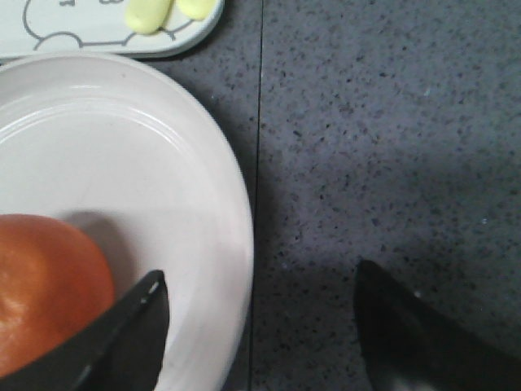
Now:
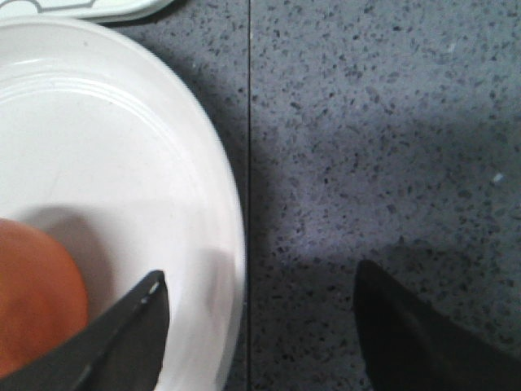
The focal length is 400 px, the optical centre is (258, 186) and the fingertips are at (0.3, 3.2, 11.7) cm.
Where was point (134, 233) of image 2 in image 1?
[155, 235]
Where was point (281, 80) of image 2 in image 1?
[286, 112]
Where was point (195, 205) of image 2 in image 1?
[210, 213]
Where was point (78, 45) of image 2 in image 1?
[115, 76]
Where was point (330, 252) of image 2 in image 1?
[324, 256]
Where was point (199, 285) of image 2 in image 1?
[211, 282]
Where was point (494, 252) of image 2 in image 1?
[460, 260]
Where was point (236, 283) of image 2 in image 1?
[244, 281]
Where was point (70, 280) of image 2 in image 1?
[100, 273]
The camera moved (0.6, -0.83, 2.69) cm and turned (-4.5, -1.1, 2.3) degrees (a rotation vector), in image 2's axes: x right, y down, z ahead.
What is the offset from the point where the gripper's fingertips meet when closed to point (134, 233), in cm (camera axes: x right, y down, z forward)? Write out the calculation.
Match in image 1: (155, 235)
Lens distortion: small
Without the rotation = (155, 235) rotated by (4.5, 1.1, -2.3) degrees = (165, 207)
Shift in x = 165 − 134 = 31 px
Pixels from centre = 165 − 258 = -93 px
Depth = (focal length × move right − pixels from centre × move ahead) / shift = (400 × 0.6 − (-93) × 2.69) / 31 = (240 − (-250.17)) / 31 = 490.17 / 31 = 15.8 cm
Right of the camera = (x − centre x) × depth / focal length = (134 − 258) × 15.8 / 400 = -4.9 cm
Down from the camera = (y − centre y) × depth / focal length = (233 − 186) × 15.8 / 400 = 1.9 cm
Offset = (right, down, depth) − fingertips = (-4.9, 1.9, 15.8) − (0.3, 3.2, 11.7) = (-5.2, -1.3, 4.1) cm
Would closing now pinch that exact spot? no
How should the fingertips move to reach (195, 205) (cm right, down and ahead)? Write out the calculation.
Match in image 1: (210, 213)
Lens distortion: small
Without the rotation = (210, 213) rotated by (4.5, 1.1, -2.3) degrees = (218, 183)
Shift in x = 218 − 195 = 23 px
Pixels from centre = 218 − 258 = -40 px
Depth = (focal length × move right − pixels from centre × move ahead) / shift = (400 × 0.6 − (-40) × 2.69) / 23 = (240 − (-107.6)) / 23 = 347.6 / 23 = 15.1 cm
Right of the camera = (x − centre x) × depth / focal length = (195 − 258) × 15.1 / 400 = -2.4 cm
Down from the camera = (y − centre y) × depth / focal length = (205 − 186) × 15.1 / 400 = 0.7 cm
Offset = (right, down, depth) − fingertips = (-2.4, 0.7, 15.1) − (0.3, 3.2, 11.7) = (-2.7, -2.5, 3.4) cm
Would closing now pinch that exact spot? no
